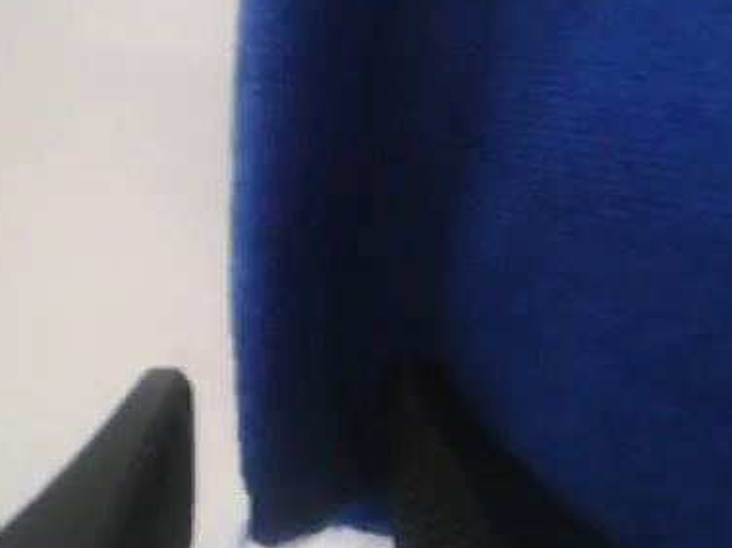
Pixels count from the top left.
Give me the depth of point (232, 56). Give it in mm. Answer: 162 mm
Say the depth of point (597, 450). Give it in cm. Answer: 10.4 cm
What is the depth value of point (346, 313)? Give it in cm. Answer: 12.1 cm
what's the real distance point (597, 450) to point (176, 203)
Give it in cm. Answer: 9.8 cm
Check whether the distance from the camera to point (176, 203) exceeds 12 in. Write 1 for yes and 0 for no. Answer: 0
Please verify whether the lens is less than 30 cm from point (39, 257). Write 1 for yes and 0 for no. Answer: 1
